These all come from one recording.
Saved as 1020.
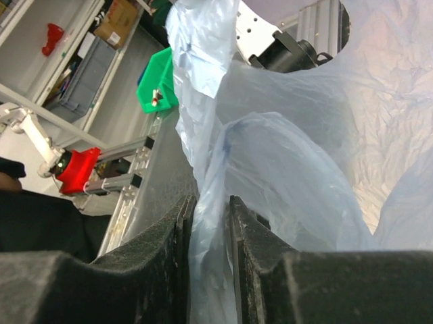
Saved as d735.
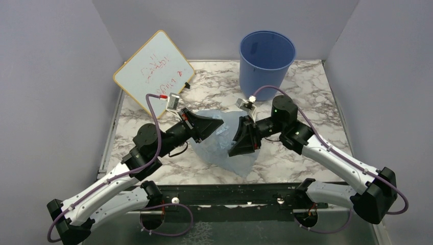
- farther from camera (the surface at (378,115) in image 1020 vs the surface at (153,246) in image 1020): The surface at (378,115) in image 1020.
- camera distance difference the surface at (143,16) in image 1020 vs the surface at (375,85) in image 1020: 2010 mm.
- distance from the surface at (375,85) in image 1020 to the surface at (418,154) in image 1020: 134 mm.
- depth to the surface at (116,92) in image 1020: 2447 mm.
